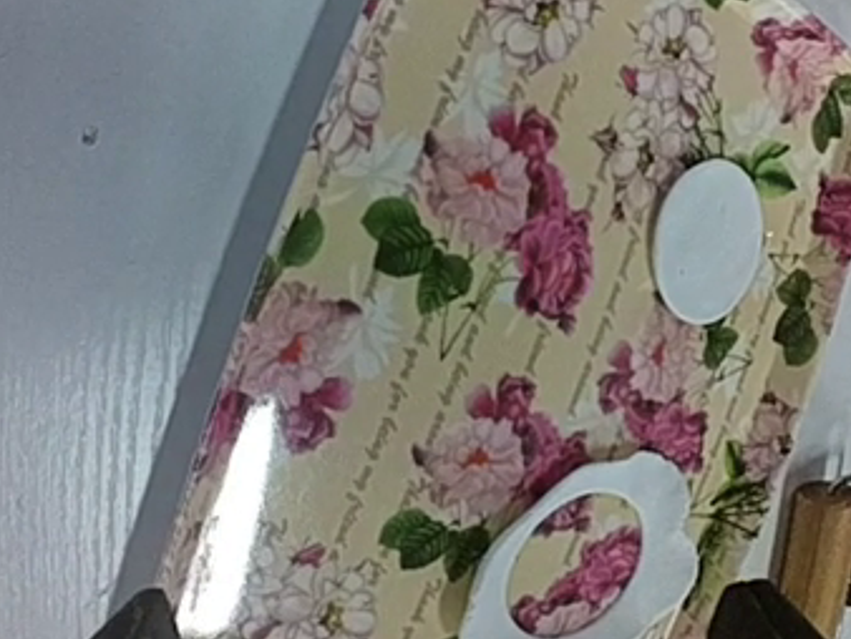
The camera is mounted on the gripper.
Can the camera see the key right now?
no

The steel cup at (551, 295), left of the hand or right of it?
I don't see any steel cup in this image.

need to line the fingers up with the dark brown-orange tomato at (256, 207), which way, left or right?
I don't see a dark brown-orange tomato.

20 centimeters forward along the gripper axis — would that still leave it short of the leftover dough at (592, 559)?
no

